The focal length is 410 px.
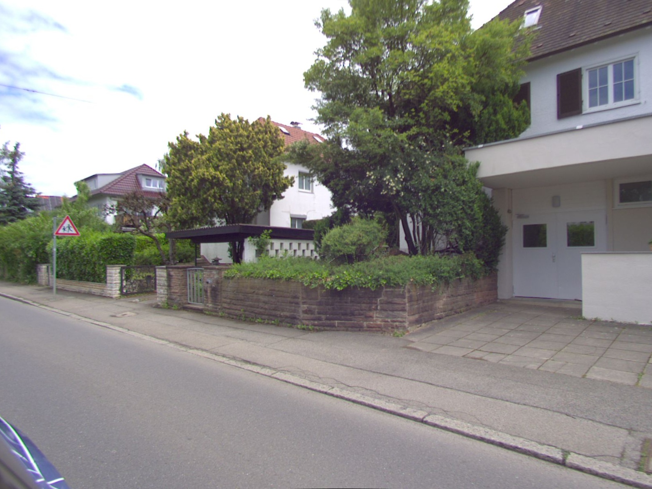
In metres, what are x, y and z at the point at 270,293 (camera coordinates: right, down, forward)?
(-1.16, 0.99, 8.56)

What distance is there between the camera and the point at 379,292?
24.1ft

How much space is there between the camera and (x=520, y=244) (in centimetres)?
1046

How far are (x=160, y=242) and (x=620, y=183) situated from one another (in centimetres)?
2451

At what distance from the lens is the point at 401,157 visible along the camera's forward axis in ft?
31.6

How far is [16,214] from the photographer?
120 feet

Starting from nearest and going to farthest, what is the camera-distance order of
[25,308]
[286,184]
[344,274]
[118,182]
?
[344,274] < [25,308] < [286,184] < [118,182]

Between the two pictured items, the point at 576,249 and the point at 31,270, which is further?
the point at 31,270

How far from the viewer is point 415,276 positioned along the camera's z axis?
24.2 ft

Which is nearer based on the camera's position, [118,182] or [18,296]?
[18,296]

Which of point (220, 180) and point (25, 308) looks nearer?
point (25, 308)

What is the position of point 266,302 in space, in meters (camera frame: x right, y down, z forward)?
(-1.25, 1.20, 8.68)

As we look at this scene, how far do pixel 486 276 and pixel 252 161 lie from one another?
39.4 ft

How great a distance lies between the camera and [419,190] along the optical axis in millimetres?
8878

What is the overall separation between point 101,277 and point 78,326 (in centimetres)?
680

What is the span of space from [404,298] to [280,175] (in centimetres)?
1320

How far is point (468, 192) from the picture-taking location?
347 inches

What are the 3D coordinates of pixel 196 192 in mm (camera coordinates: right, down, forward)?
(-5525, -2183, 17662)

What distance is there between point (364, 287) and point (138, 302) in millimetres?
9156

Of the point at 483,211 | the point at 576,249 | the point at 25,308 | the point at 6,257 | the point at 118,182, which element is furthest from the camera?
the point at 118,182

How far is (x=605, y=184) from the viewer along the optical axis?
914cm

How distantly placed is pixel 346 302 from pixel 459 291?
2.72 metres

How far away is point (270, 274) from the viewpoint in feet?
28.2
